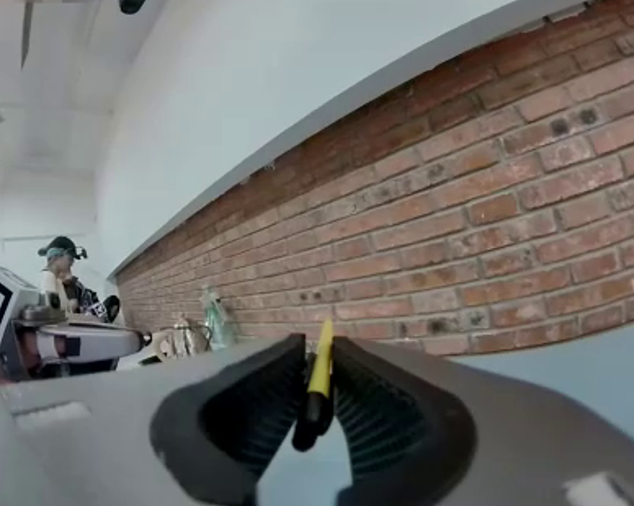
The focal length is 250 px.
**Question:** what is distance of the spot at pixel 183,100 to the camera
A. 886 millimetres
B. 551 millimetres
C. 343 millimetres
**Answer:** A.

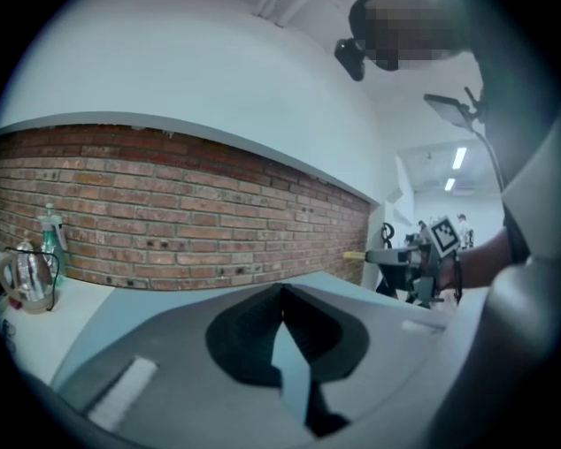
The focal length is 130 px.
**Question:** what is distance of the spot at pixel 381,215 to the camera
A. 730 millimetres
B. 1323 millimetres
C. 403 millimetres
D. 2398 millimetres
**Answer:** B.

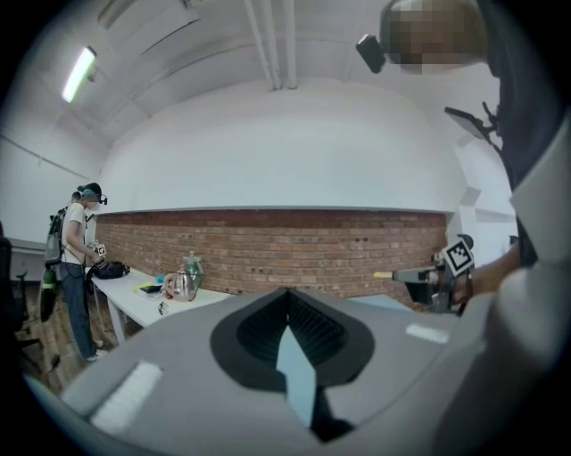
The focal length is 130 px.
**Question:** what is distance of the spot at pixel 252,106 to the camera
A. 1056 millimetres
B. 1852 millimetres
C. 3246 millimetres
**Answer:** A.

